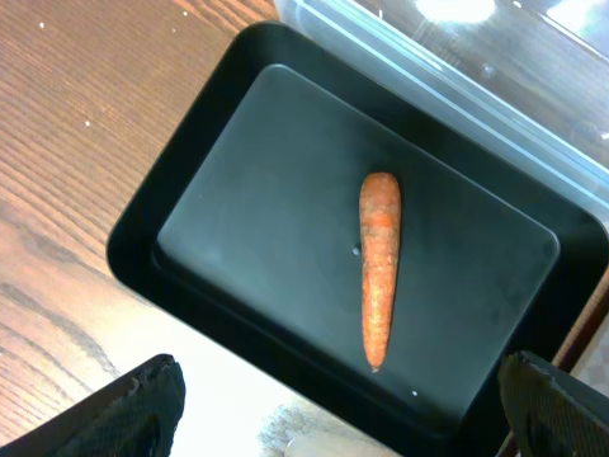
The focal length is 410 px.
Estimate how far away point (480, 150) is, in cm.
25.7
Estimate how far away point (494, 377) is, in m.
0.284
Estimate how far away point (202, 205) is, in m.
0.285
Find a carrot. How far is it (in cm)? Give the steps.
Position in the image: (379, 198)
Edge pixels: (379, 173), (379, 367)
Size in the image = 367 - 173 = 194 px
Physical size ≈ 12.8 cm
Depth = focal length · physical size / size in the image = 410 · 12.8 / 194 = 27.1 cm
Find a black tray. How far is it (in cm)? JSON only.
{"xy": [232, 243], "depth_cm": 28.5}
